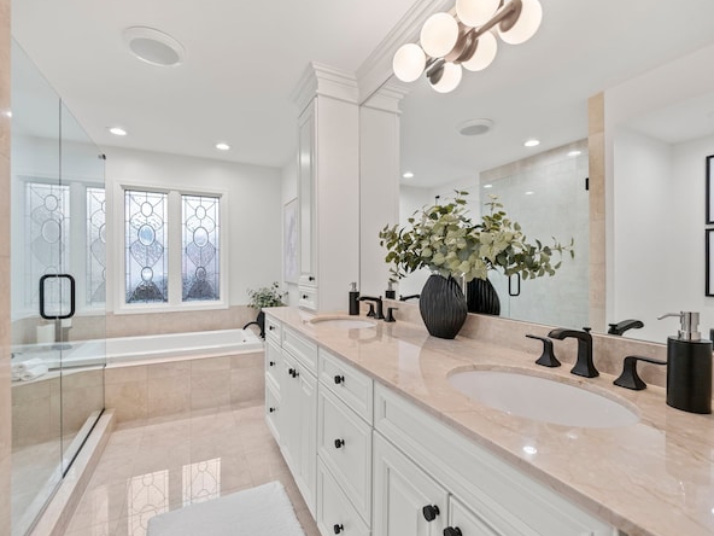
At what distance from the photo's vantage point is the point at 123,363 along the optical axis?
8.78ft

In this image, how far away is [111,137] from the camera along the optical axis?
3.21 m

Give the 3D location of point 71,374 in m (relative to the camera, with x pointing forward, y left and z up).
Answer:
(2.23, 1.89, -0.71)

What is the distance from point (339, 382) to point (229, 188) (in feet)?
11.2

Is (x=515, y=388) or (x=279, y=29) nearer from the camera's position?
(x=515, y=388)

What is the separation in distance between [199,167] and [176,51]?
81.6 inches

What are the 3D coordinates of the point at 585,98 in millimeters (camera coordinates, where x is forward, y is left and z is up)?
(1068, -721, 535)

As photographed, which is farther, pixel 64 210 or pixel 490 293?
pixel 64 210

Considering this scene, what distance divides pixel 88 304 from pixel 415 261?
271 cm

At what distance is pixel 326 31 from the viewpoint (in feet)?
5.94

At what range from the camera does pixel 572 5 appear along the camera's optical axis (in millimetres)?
1162

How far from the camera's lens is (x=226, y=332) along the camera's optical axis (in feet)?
12.5

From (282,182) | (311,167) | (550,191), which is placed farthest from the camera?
(282,182)

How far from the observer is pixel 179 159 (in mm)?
3769

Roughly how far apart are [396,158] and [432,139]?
0.31 m

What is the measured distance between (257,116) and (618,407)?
9.60ft

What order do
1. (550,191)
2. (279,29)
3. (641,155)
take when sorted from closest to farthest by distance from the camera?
(641,155), (550,191), (279,29)

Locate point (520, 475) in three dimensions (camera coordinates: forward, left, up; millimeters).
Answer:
(561, -274, -347)

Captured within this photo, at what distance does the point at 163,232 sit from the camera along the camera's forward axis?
12.3ft

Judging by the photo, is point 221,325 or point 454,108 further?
point 221,325

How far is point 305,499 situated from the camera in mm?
1556

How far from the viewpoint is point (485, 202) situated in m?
1.37

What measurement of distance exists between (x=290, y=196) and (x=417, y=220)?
2498mm
